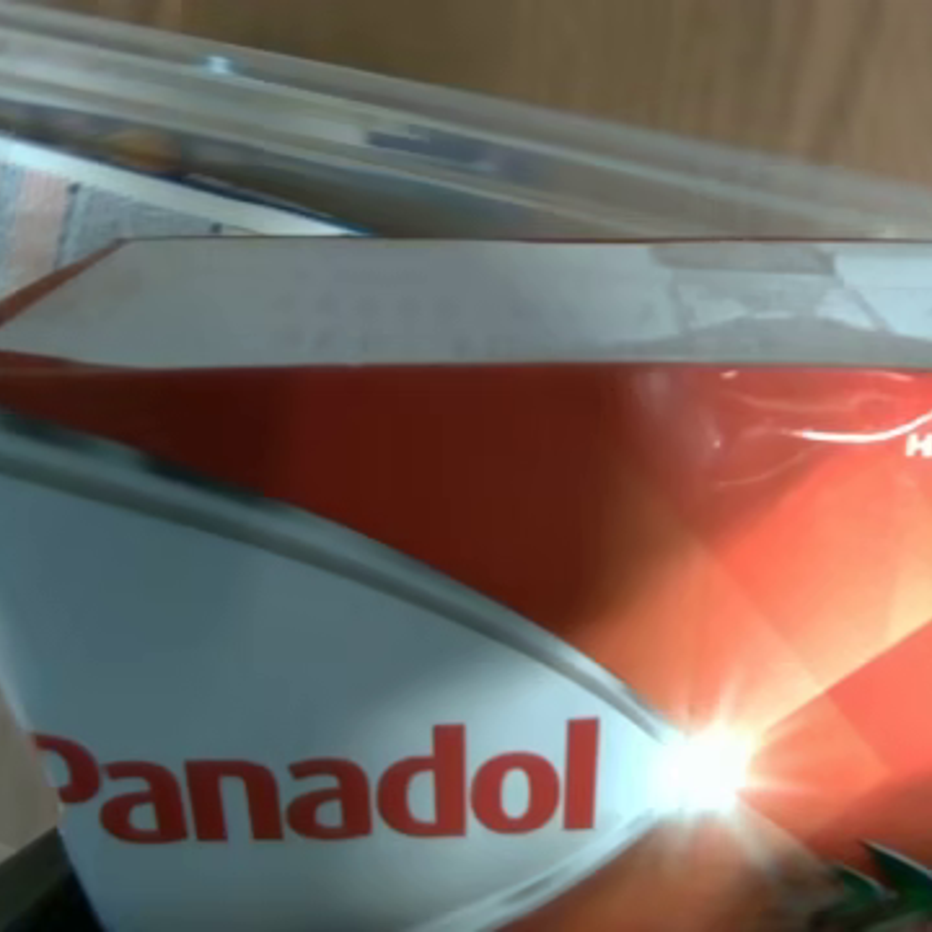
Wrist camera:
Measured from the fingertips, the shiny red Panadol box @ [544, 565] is 5.1 cm away.
